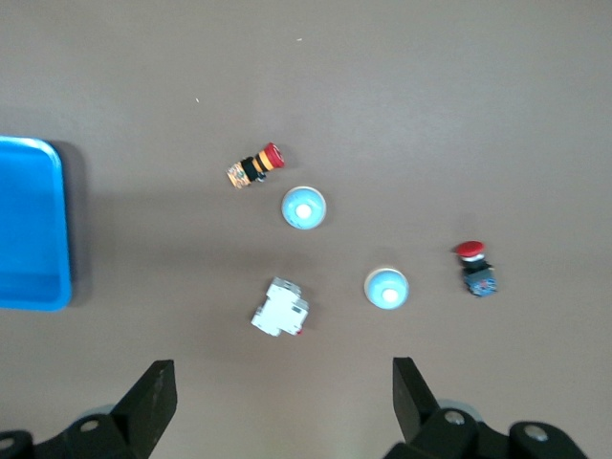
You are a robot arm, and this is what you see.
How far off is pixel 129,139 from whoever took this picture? About 54 centimeters.
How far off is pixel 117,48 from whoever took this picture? About 52 centimeters.
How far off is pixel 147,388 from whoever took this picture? About 12 centimeters.
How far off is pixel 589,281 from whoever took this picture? About 56 centimeters.
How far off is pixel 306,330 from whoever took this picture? About 60 centimeters.
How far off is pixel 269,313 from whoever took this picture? About 55 centimeters.
